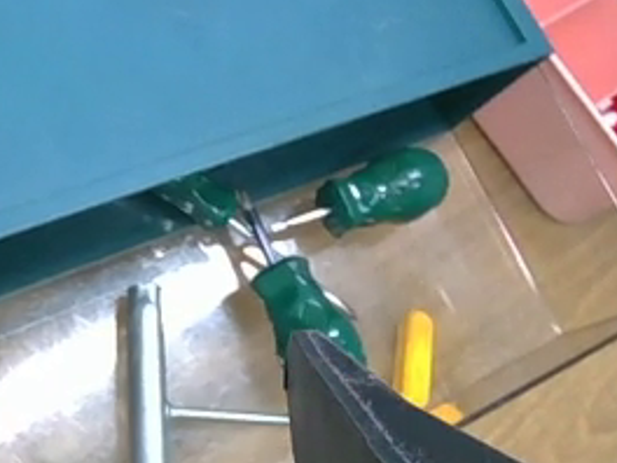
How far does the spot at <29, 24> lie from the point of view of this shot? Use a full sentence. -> Looking through the camera, the spot at <29, 24> is about 31.2 cm away.
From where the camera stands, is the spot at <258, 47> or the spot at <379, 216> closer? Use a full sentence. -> Of the spot at <258, 47> and the spot at <379, 216>, the one in front from the camera's view is the spot at <258, 47>.
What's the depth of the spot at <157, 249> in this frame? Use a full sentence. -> From the look of it, the spot at <157, 249> is 38.9 cm from the camera.
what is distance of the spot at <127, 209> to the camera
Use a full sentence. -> Measured from the camera, the spot at <127, 209> is 38.5 cm away.
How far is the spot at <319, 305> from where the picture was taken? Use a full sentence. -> The depth of the spot at <319, 305> is 38.3 cm.
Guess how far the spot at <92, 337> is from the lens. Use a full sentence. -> The camera is separated from the spot at <92, 337> by 44.0 cm.
